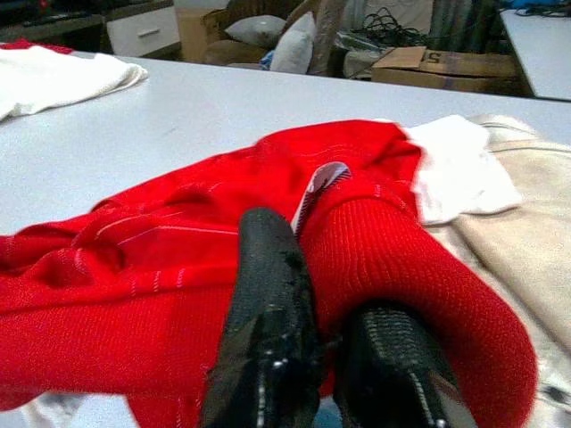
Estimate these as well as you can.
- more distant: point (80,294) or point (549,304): point (549,304)
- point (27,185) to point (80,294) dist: 30.7 cm
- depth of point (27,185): 36.3 cm
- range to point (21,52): 60.3 cm
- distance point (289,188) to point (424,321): 13.1 cm
